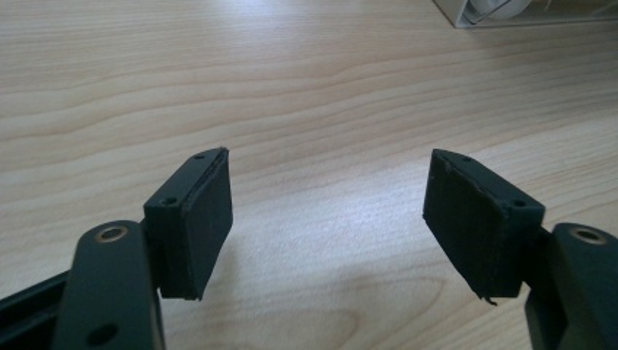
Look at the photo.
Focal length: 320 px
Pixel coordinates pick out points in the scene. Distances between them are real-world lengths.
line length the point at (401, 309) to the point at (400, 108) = 10.7 cm
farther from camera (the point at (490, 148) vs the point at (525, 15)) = the point at (525, 15)
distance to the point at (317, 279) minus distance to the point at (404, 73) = -7.2 cm
